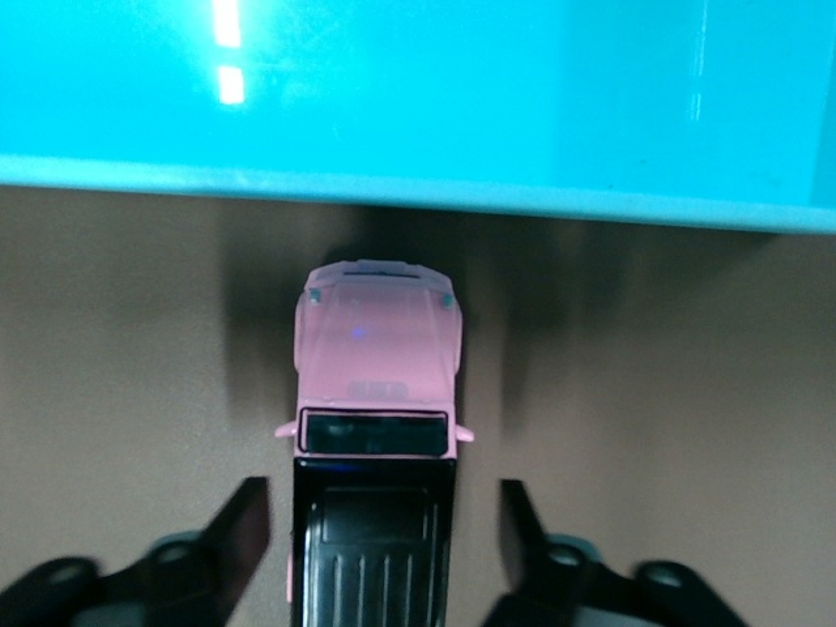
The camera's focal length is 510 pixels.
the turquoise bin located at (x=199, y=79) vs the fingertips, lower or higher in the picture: higher
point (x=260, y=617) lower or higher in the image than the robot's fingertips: lower
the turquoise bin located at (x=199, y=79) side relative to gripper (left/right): left
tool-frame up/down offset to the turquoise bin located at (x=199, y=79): 14.2 centimeters up
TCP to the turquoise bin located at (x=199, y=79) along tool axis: 3.4 centimeters
